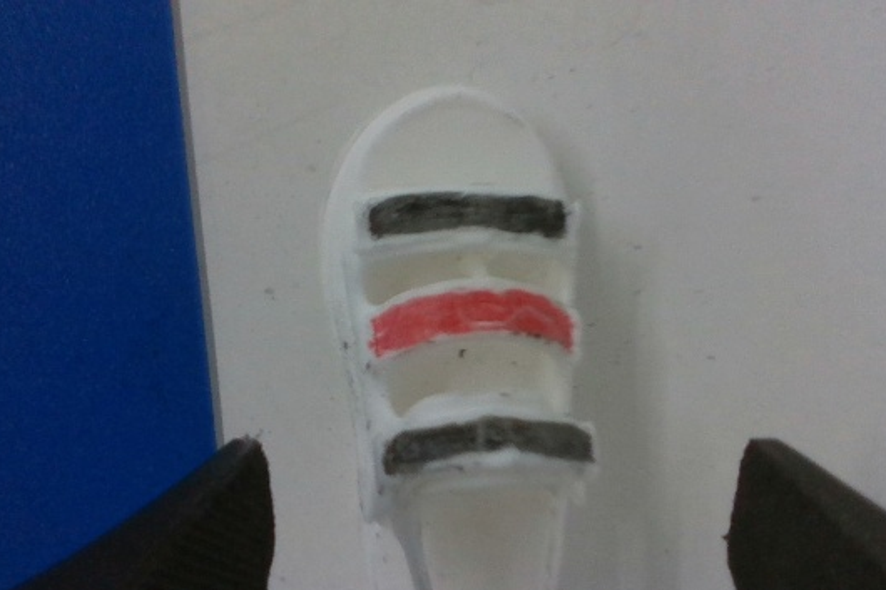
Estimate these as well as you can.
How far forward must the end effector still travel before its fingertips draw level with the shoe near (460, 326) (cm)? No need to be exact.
Around 4 centimetres
